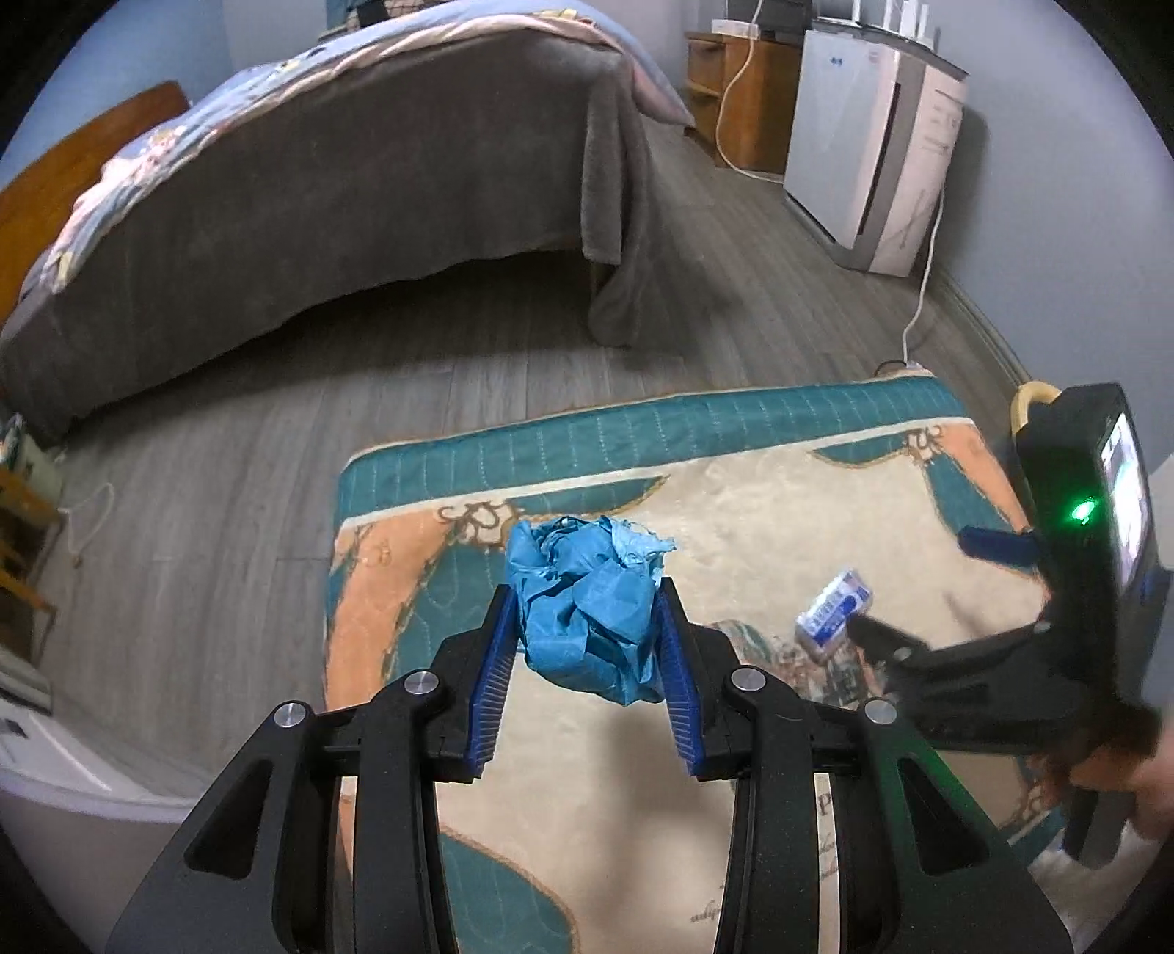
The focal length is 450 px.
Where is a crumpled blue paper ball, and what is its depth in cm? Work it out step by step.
Position in the image: (587, 602)
Edge pixels: (516, 604), (652, 614)
Apparent size = √((652 - 516)² + (614 - 604)²) = 136 px
True size ≈ 3.5 cm
Distance from the camera = focal length · true size / apparent size = 450 · 3.5 / 136 = 11.6 cm
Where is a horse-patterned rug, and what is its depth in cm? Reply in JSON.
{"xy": [734, 507], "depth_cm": 26.8}
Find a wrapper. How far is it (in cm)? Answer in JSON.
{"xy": [836, 605], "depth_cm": 22.5}
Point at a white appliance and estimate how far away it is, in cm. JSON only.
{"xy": [874, 147], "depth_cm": 58.3}
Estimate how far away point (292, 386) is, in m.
0.684
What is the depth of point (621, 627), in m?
0.103
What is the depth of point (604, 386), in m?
0.645
